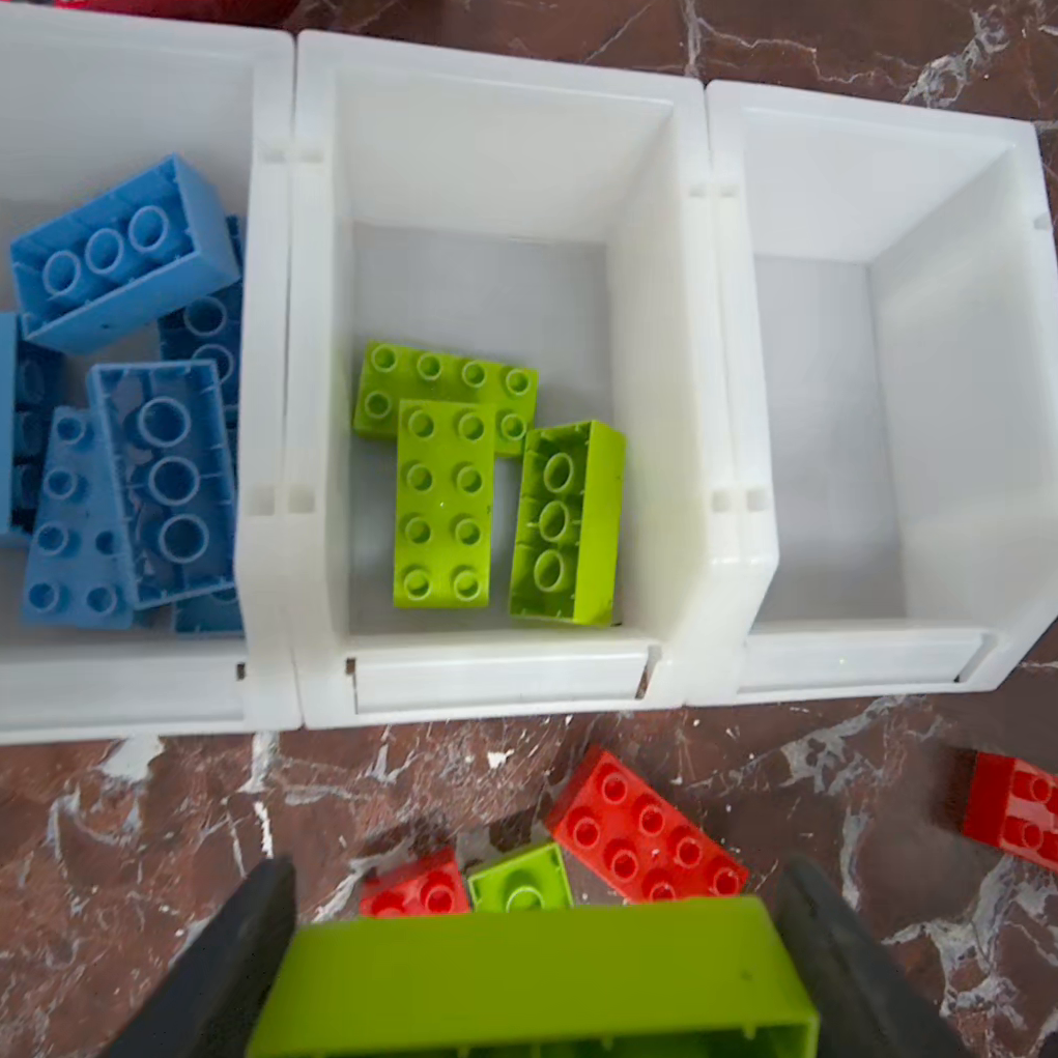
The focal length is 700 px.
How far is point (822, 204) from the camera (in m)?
0.26
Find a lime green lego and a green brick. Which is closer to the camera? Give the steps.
Lime green lego: at (634, 1018), depth: about 7.1 cm
Green brick: at (523, 880), depth: about 23.3 cm
Compare the depths: 7.1 < 23.3
Closer: lime green lego
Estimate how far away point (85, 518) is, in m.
0.21
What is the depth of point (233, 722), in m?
0.20
